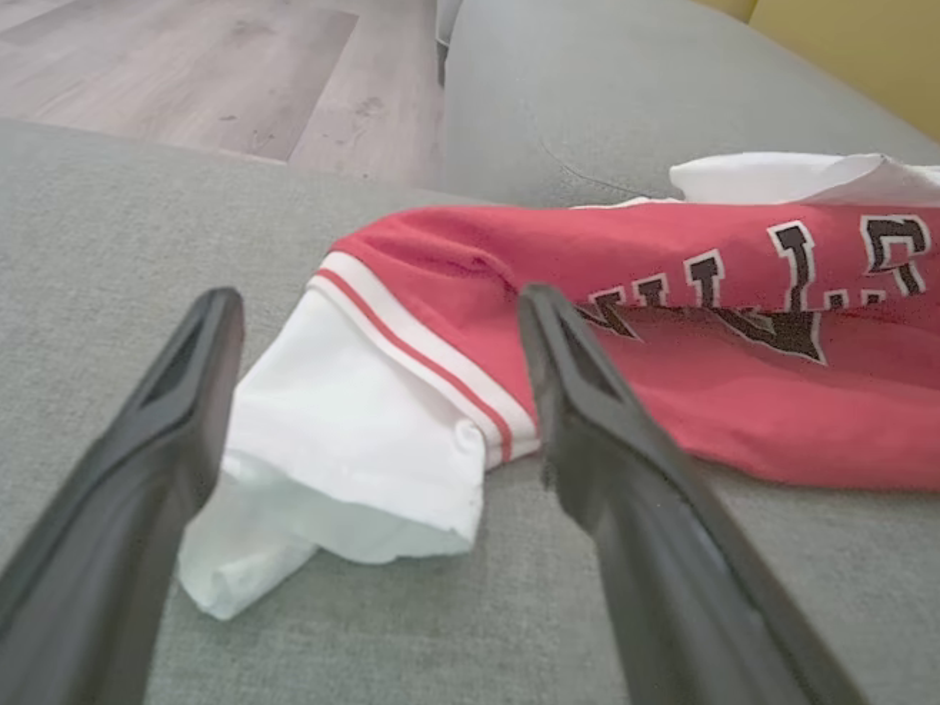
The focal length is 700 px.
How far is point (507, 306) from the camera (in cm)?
25.3
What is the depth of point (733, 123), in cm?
66.0
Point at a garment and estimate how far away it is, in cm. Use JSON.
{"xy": [817, 338], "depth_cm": 27.2}
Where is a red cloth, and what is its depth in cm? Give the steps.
Location: (926, 391)
Edges: (783, 481), (786, 205)
Size in pixels = √((786 - 783)² + (481 - 205)²) = 276 px
True size ≈ 9.5 cm
Distance = focal length · true size / size in pixels = 700 · 9.5 / 276 = 24.1 cm
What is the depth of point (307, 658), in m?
0.157
